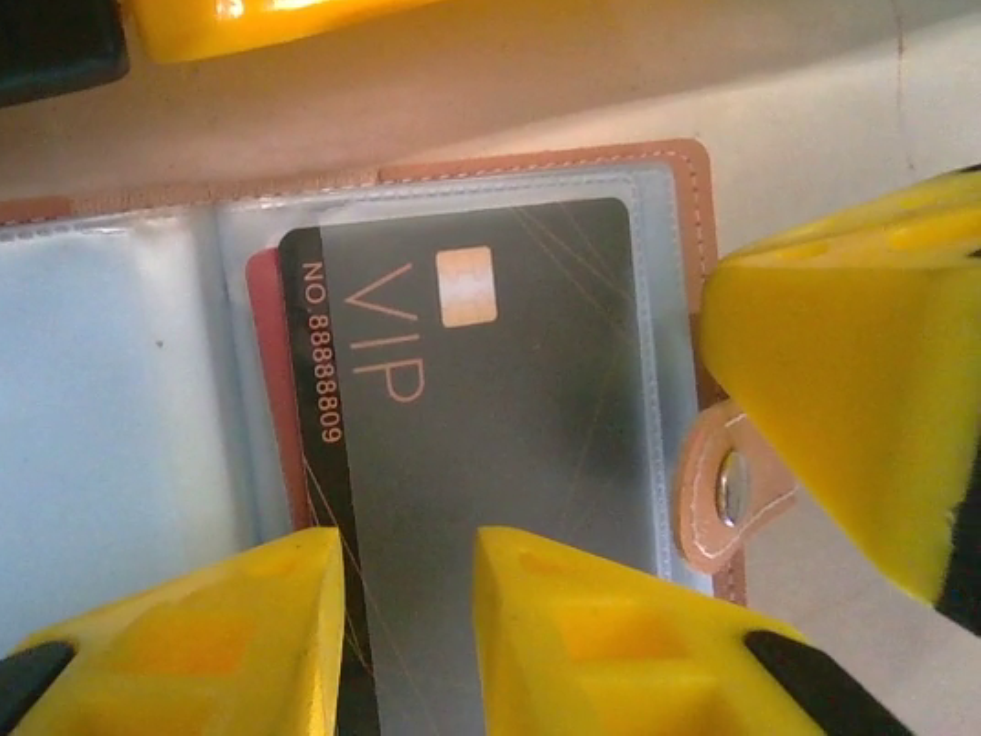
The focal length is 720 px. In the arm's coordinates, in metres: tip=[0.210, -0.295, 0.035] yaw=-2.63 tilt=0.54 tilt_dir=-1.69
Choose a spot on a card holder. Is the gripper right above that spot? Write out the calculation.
Card holder: pixel (55, 416)
Spot straight below the gripper: (385, 538)
Offset right in the picture: about -0.043 m
Offset up in the picture: about 0.020 m
Picture right, in the arm's axes = (cos(yaw), sin(yaw)) = (cos(-2.63), sin(-2.63)) = (-0.872, -0.490)
Picture up, in the arm's axes = (-sin(yaw), cos(yaw)) = (0.490, -0.872)
Move = offset right * picture right + offset up * picture up = -0.043 * (-0.872, -0.490) + 0.020 * (0.490, -0.872) = (0.047, 0.004) m
New position = tip + move = (0.210, -0.295) + (0.047, 0.004) = (0.257, -0.291) m
Length of the move = sqrt(0.047^2 + 0.004^2) = 0.047 m
Lined up (within 0.02 m)? 0.047 >= 0.02, so no
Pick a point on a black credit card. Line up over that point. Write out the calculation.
Black credit card: pixel (465, 341)
Spot straight below the gripper: (385, 538)
Offset right in the picture: about 0.013 m
Offset up in the picture: about 0.027 m
Picture right, in the arm's axes = (cos(yaw), sin(yaw)) = (cos(-2.63), sin(-2.63)) = (-0.872, -0.490)
Picture up, in the arm's axes = (-sin(yaw), cos(yaw)) = (0.490, -0.872)
Move = offset right * picture right + offset up * picture up = 0.013 * (-0.872, -0.490) + 0.027 * (0.490, -0.872) = (0.002, -0.030) m
New position = tip + move = (0.210, -0.295) + (0.002, -0.030) = (0.212, -0.325) m
Length of the move = sqrt(0.002^2 + (-0.030)^2) = 0.030 m
Lined up to begin with (within 0.02 m)? 0.030 >= 0.02, so no
